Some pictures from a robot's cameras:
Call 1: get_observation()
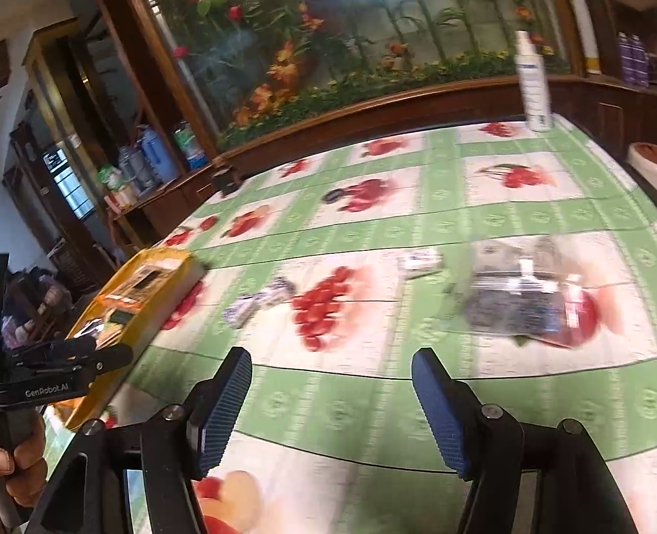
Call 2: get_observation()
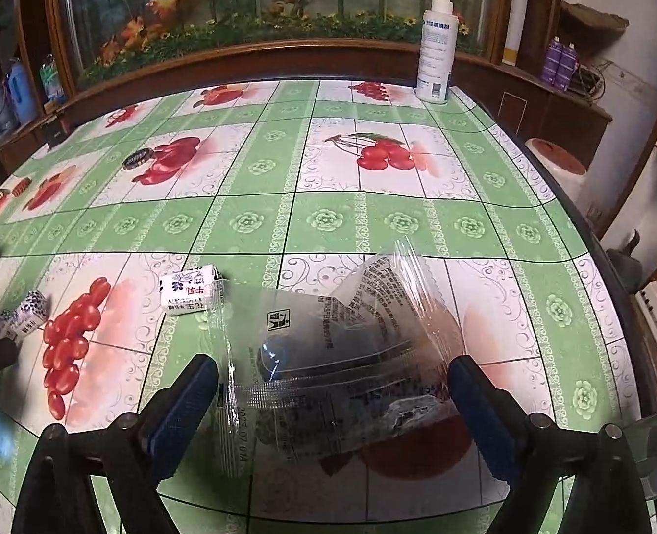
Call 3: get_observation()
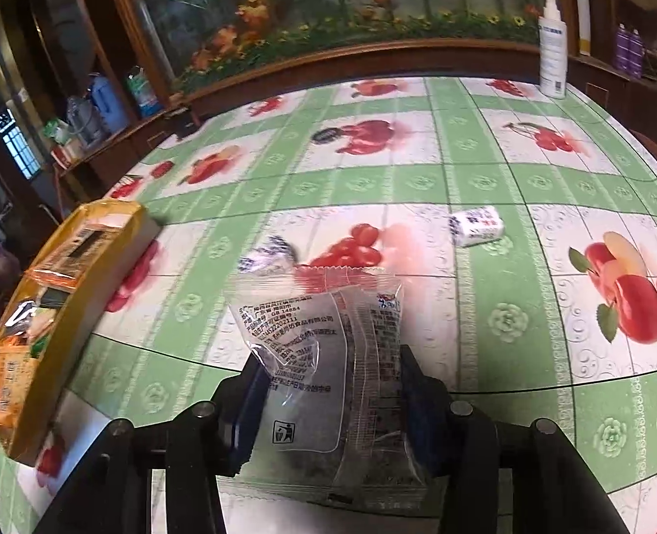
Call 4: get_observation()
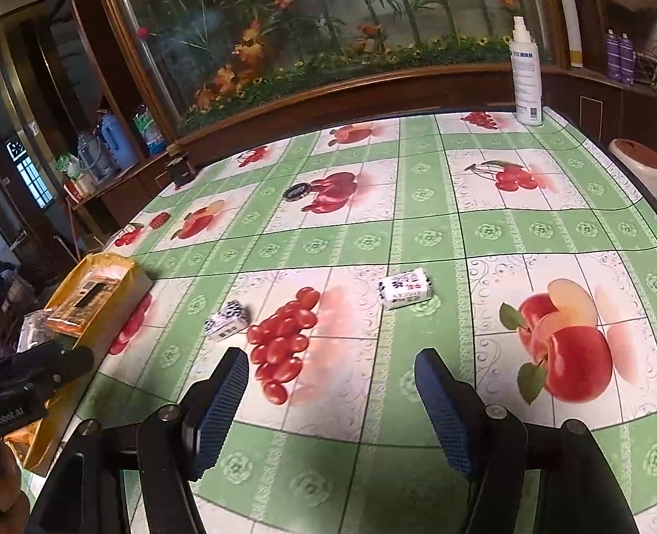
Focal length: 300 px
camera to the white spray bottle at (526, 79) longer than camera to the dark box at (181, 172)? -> Nope.
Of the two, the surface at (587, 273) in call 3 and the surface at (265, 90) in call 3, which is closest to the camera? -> The surface at (587, 273) in call 3.
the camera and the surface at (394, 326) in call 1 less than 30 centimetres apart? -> Yep.
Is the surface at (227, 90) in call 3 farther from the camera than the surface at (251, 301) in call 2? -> Yep.
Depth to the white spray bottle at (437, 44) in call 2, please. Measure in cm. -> 28.8 centimetres.
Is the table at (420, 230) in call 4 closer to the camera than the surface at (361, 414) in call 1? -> Nope.
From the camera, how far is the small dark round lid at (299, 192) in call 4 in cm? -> 36.4 centimetres.
